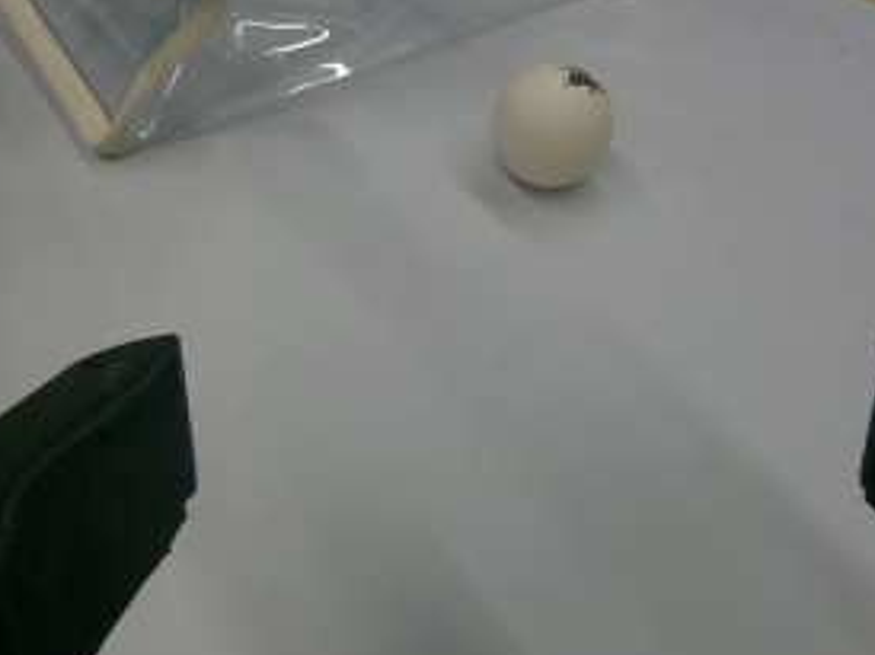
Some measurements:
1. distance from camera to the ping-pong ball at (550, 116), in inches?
around 8.4 inches
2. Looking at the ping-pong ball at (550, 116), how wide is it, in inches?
around 1.5 inches
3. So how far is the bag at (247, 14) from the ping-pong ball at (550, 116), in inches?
around 6.3 inches
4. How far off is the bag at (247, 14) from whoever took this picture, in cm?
around 29.6 centimeters
